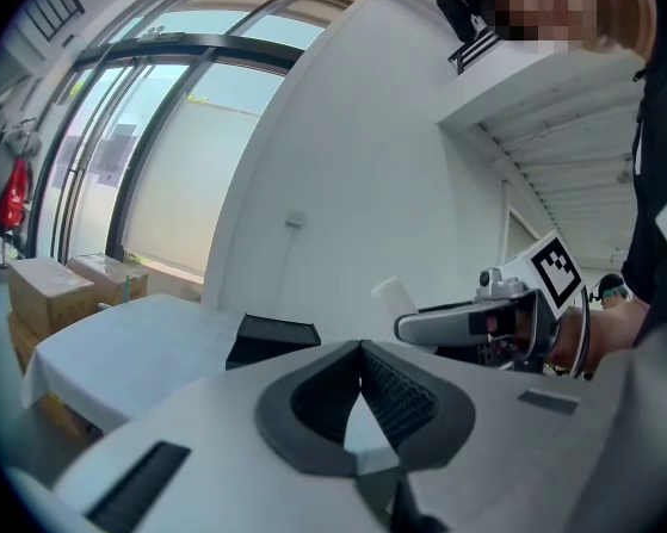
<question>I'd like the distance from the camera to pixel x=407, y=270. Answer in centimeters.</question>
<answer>114.3 cm</answer>
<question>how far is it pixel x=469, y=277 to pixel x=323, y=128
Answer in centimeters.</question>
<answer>162.4 cm</answer>
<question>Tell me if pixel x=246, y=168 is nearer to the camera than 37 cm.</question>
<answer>nope</answer>
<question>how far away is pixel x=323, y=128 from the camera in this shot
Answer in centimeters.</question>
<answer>92.4 cm</answer>
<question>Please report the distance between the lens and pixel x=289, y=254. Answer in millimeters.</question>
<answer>953 mm</answer>
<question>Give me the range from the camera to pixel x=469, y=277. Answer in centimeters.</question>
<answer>132.1 cm</answer>
